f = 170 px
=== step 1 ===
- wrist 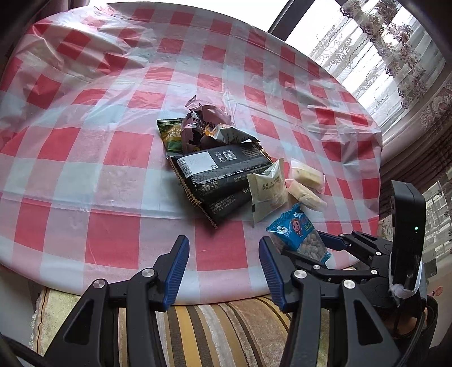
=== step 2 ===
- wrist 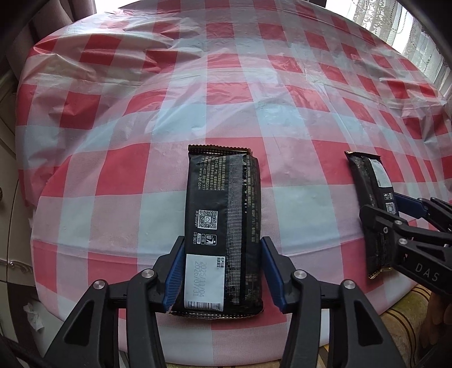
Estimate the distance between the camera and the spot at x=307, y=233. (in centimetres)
It's 12.6 cm away.
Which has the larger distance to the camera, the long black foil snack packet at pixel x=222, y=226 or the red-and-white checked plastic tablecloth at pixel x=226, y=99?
That's the red-and-white checked plastic tablecloth.
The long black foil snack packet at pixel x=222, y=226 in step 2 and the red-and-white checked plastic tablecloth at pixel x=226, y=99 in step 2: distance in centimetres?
It comes to 15.5 cm.
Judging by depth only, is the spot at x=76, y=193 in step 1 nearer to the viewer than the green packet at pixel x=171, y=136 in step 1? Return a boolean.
true
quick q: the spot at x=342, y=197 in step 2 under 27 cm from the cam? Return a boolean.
true
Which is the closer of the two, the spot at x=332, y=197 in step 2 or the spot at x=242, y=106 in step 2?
The nearer one is the spot at x=332, y=197 in step 2.
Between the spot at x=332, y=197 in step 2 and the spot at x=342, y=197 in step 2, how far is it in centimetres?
approx 1.3 cm
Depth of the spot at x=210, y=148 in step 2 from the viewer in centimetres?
The depth is 13.7 cm.
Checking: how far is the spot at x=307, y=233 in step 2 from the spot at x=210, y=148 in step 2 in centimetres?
approx 10.4 cm
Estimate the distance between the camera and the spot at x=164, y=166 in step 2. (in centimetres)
Its depth is about 15.0 cm.
